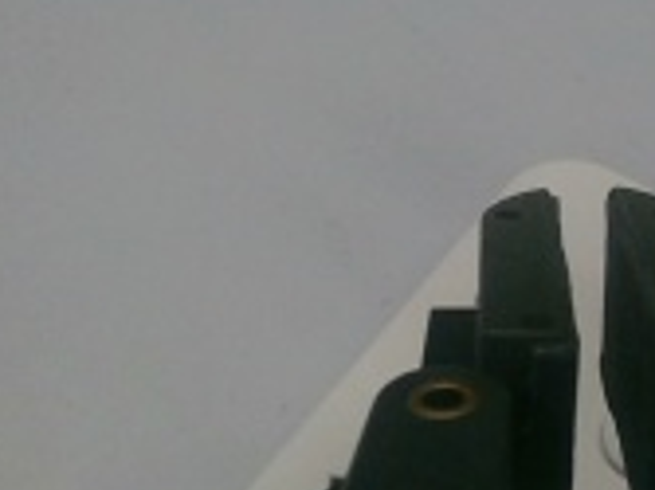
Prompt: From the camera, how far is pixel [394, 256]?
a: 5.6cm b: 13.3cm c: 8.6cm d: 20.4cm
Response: d: 20.4cm

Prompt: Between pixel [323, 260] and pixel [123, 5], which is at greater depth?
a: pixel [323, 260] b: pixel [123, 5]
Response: b: pixel [123, 5]

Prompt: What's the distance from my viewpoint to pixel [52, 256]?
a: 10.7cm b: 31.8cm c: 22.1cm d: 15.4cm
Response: c: 22.1cm

